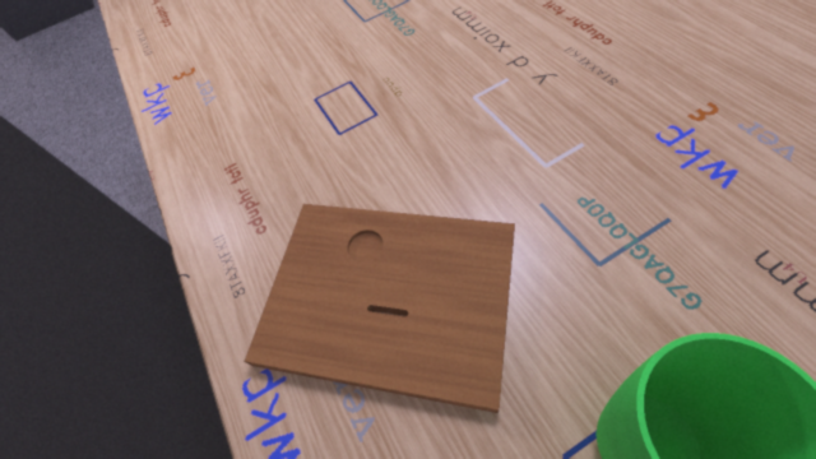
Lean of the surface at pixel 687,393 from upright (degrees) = 6
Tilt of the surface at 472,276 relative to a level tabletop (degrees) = 0
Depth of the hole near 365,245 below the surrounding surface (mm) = 4
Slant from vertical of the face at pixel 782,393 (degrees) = 2
